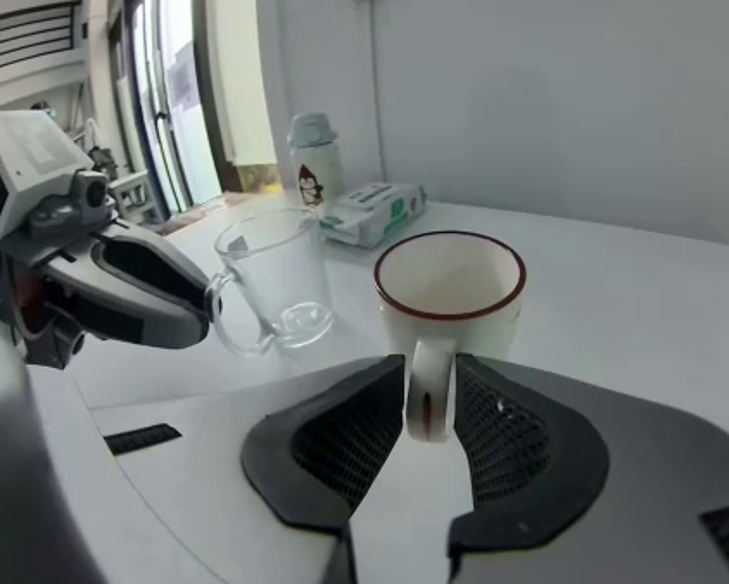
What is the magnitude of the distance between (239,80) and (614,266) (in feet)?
5.472

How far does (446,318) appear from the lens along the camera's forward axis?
0.110m

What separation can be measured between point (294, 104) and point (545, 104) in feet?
2.109

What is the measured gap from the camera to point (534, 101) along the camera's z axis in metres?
0.325

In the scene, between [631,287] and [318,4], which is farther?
[318,4]

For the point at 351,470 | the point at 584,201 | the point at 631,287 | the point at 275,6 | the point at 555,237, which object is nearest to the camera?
the point at 351,470

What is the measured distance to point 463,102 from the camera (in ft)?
1.313

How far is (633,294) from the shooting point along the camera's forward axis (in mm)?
184

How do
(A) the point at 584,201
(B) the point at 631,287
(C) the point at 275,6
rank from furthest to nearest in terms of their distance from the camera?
(C) the point at 275,6 > (A) the point at 584,201 > (B) the point at 631,287

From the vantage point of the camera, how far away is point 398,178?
1.932ft

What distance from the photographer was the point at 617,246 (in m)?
0.247

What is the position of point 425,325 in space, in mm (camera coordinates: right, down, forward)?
(26, 15, 114)

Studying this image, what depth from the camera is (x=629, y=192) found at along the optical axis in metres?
0.315

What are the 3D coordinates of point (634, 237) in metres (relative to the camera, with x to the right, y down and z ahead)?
(0.389, -0.058, 0.251)

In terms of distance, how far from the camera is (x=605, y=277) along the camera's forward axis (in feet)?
0.704

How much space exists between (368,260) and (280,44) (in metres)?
0.688

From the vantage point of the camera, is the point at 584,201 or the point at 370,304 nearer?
the point at 370,304

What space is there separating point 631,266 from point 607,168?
0.870ft

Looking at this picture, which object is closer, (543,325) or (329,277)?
(543,325)

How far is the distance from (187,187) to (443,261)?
2520 mm

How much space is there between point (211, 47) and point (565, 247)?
6.262ft

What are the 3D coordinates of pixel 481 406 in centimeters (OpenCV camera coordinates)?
(4.1, 4.4, 9.0)

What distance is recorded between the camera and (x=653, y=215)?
30.6 cm
